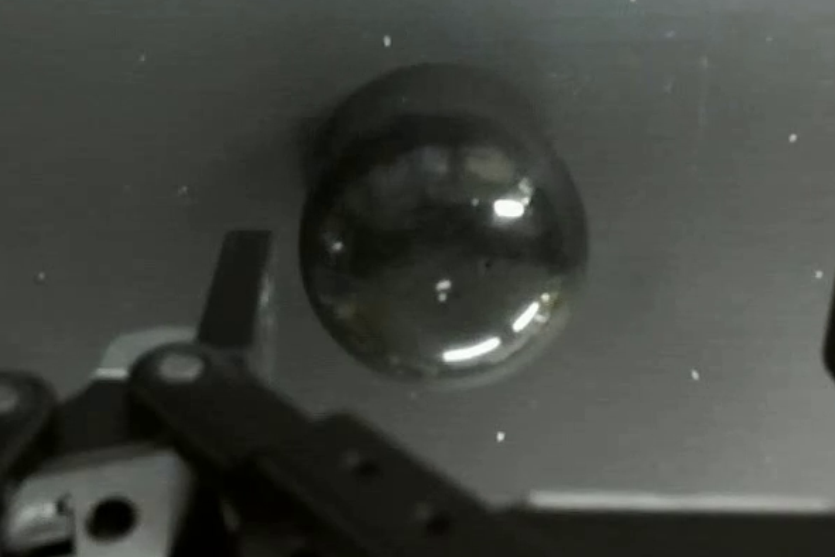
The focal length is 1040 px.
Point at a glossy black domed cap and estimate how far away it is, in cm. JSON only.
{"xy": [444, 217], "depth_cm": 17.5}
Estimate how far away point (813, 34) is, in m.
0.212
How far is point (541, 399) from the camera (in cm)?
23.8
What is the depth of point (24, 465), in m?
0.098
